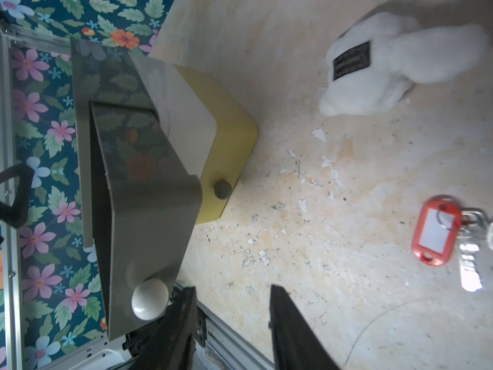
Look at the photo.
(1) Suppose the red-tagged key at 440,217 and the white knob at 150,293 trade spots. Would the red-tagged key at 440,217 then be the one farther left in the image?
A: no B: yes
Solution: B: yes
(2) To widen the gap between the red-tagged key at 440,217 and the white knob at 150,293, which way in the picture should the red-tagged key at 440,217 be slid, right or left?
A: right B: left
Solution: A: right
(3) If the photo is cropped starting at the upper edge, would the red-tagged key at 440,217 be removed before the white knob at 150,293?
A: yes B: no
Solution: A: yes
